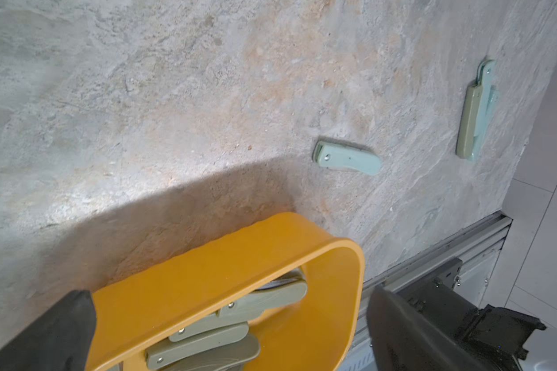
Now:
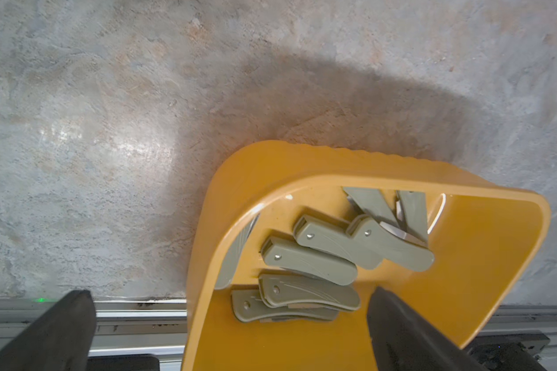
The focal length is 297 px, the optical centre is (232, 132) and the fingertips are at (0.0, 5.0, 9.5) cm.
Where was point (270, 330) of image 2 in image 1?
out of view
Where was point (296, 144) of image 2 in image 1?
[133, 275]
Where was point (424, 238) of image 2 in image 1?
[297, 273]
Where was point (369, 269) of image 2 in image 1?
[256, 317]
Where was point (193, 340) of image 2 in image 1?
out of view
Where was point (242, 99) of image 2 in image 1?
[54, 273]
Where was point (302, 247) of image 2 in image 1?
[178, 342]
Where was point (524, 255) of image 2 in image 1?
[357, 272]
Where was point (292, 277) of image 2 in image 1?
[184, 362]
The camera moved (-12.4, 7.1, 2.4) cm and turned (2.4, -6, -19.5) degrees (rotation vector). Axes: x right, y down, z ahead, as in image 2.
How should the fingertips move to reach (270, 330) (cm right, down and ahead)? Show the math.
In image 1: out of view, so can't triangulate
Estimated depth: about 22.5 cm
Right of the camera: about 2.9 cm
Down from the camera: about 14.1 cm
Offset = (right, down, depth) - fingertips = (2.9, 14.1, 22.5) - (0.0, 5.0, 9.5) = (2.9, 9.1, 13.0) cm
Between the fingers? no
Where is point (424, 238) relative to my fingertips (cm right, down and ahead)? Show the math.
In image 1: (297, 273)
Lens distortion: small
With the camera's turn undone = (297, 273) rotated by (-2.4, 6, 19.5) degrees = (276, 311)
Parallax in x = 276 - 424 = -148 px
Pixels from centre = 276 - 232 = 44 px
Depth = (focal length * move right - pixels from centre * move ahead) / parallax = (297 * (-12.4) - 44 * 2.4) / (-148) = (-3682.8 - 105.6) / (-148) = -3788.4 / (-148) = 25.6 cm
Right of the camera: about 16.6 cm
Down from the camera: about 8.6 cm
Offset = (right, down, depth) - fingertips = (16.6, 8.6, 25.6) - (0.0, 5.0, 9.5) = (16.6, 3.6, 16.1) cm
Between the fingers? no
